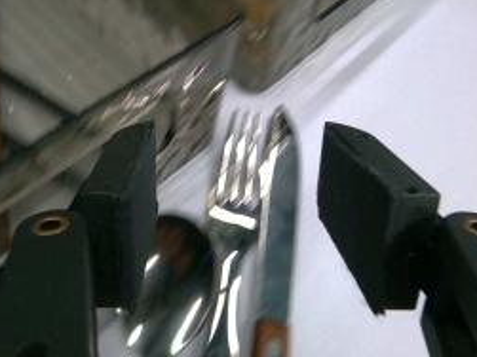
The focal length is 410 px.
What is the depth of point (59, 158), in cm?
11.4
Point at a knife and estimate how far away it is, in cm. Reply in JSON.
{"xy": [280, 175], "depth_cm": 19.4}
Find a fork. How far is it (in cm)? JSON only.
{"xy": [234, 204], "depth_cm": 18.4}
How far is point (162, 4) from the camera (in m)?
0.176
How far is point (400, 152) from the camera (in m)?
0.210
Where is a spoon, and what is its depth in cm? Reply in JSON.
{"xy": [168, 319], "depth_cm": 14.6}
